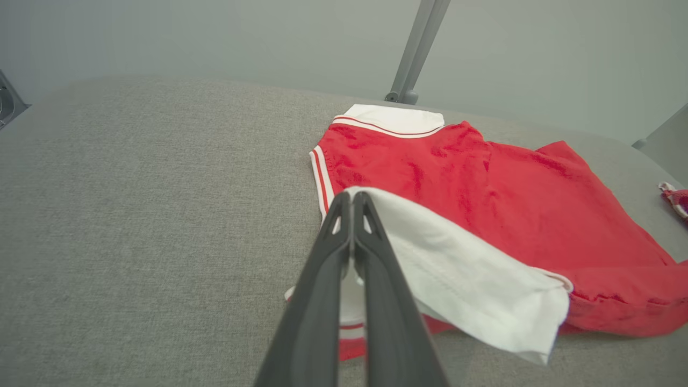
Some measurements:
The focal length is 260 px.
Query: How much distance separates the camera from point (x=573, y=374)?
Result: About 7.6in.
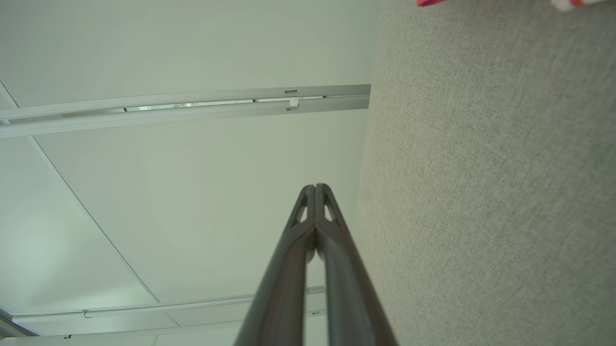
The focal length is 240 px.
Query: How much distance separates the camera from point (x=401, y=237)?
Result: About 11.2in.
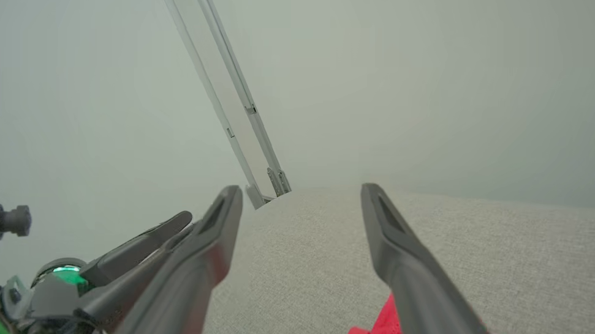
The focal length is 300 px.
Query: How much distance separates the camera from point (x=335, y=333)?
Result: About 10.2in.
